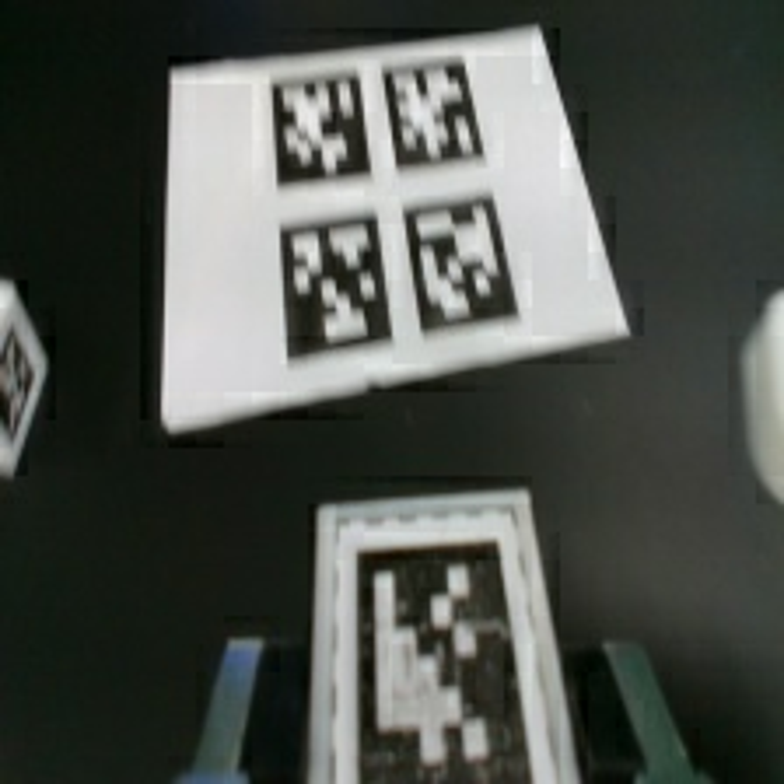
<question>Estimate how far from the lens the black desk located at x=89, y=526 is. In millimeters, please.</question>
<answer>The depth is 213 millimeters.</answer>
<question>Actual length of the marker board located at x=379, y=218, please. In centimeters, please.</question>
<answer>Estimated 21.1 centimeters.</answer>
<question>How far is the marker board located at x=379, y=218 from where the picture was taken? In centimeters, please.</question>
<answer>Approximately 27.4 centimeters.</answer>
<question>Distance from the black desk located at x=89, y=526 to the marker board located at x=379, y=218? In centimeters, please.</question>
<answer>Best guess: 14.7 centimeters.</answer>
